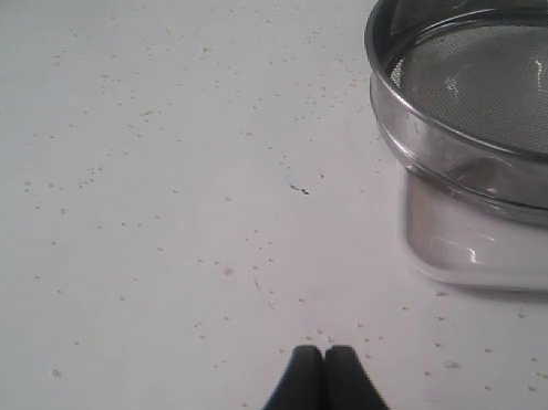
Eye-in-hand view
Prompt: Which direction must the white tray @ (461, 245) be moved, horizontally, to be centred in the photograph? Return JSON.
Response: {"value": "left"}

Prompt: quick one: gripper goes right, does it move toward the sieve @ (529, 105)? Return JSON.
Response: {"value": true}

Prompt: With the sieve @ (529, 105) as the fixed target, is the white tray @ (461, 245) moved down or up in the image? Return JSON.
Response: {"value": "up"}

